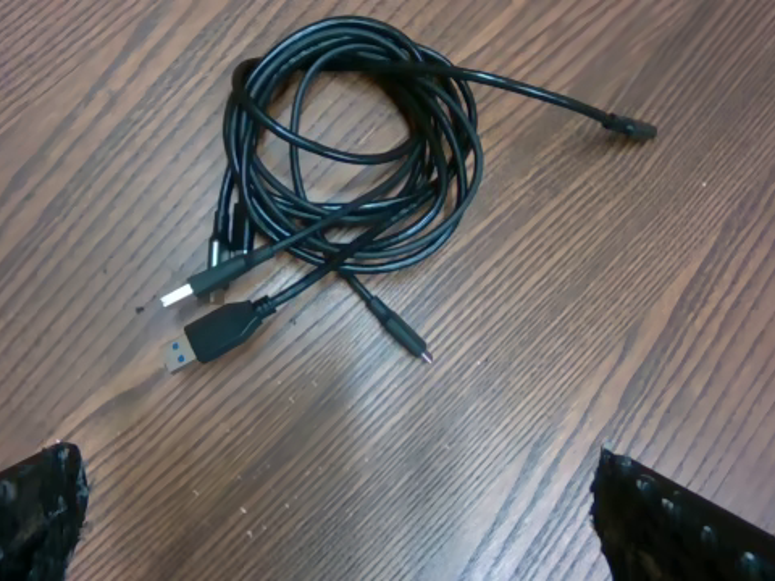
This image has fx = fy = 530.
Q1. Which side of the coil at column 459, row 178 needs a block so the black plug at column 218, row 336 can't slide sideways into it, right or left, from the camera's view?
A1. left

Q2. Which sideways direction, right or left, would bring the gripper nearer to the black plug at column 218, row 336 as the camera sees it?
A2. left

